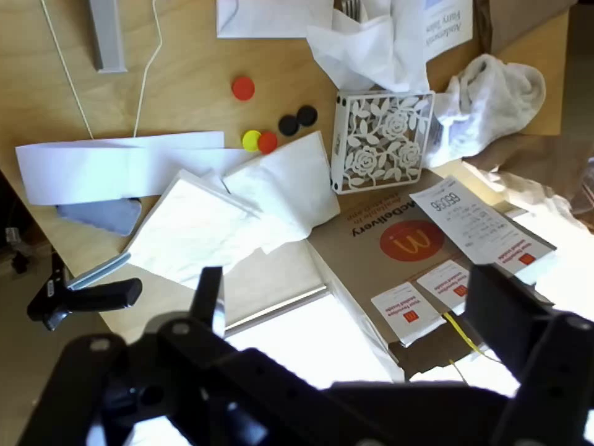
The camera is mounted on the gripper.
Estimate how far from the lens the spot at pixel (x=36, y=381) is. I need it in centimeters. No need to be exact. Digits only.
94
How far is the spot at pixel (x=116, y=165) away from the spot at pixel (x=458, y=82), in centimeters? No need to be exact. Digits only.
53
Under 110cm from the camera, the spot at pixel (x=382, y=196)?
Yes
